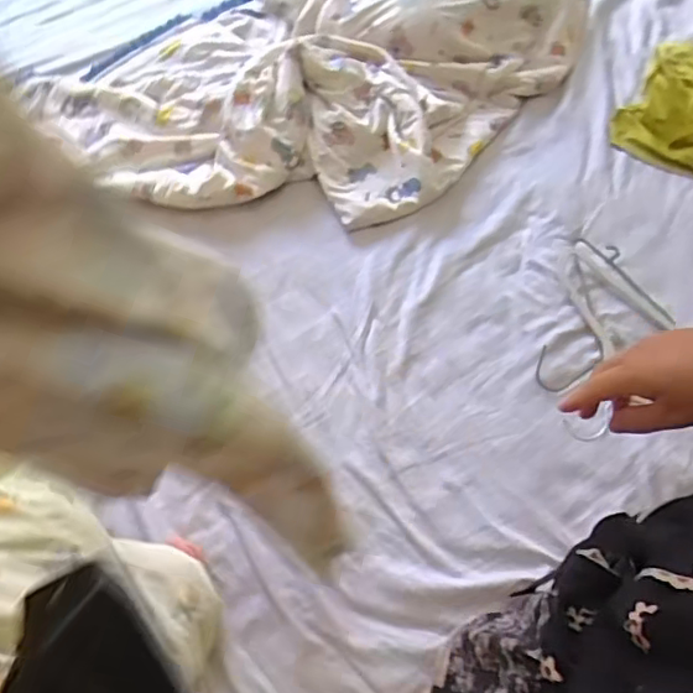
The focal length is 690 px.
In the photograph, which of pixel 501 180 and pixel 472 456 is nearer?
pixel 472 456

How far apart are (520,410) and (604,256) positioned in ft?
0.904

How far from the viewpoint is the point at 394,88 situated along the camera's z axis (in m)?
1.107

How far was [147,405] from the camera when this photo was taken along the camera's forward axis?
0.445 metres

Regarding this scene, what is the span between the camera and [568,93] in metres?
1.127

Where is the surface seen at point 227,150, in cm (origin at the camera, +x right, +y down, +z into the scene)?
(-19.4, -31.9, 112.9)

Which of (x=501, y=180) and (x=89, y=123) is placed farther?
(x=89, y=123)

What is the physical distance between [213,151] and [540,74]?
0.555 meters

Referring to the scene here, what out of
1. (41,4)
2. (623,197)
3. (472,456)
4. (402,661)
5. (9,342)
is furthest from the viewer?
(41,4)

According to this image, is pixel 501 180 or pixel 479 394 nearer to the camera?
pixel 479 394

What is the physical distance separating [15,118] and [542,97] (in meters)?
0.991

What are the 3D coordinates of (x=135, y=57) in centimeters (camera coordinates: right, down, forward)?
(-39.2, -53.8, 129.6)

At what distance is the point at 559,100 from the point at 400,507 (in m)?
0.721

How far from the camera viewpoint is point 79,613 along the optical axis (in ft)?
0.645

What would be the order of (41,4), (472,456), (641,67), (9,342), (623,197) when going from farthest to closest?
1. (41,4)
2. (641,67)
3. (623,197)
4. (472,456)
5. (9,342)

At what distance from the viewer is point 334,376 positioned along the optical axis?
974 mm

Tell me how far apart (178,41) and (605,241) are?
85.2 cm

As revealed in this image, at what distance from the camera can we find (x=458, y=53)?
1.130 meters

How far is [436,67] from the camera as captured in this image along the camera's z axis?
44.28 inches

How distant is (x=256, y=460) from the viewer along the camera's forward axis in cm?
58.2

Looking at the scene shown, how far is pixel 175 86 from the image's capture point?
1.222 m

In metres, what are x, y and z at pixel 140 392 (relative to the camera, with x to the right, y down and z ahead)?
(-0.130, 0.030, 0.438)

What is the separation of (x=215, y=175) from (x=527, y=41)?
559 millimetres
